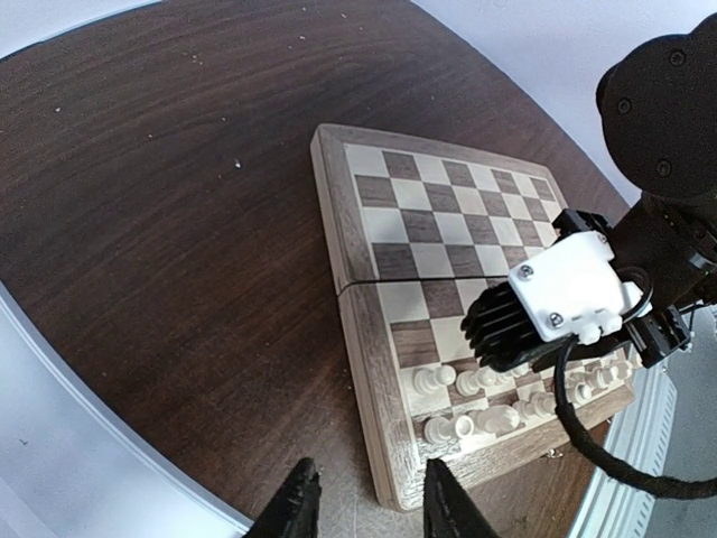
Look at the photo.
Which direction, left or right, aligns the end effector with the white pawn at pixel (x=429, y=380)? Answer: Right.
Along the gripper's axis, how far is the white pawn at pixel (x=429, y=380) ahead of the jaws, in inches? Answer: About 4.7 inches.
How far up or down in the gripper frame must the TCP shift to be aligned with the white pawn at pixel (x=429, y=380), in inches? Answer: 2.5 inches down.
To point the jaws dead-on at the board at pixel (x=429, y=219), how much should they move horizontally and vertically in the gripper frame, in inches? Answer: 1.7 inches to the right, 0.5 inches up.
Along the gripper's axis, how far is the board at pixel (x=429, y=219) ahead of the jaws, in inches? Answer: About 8.6 inches.
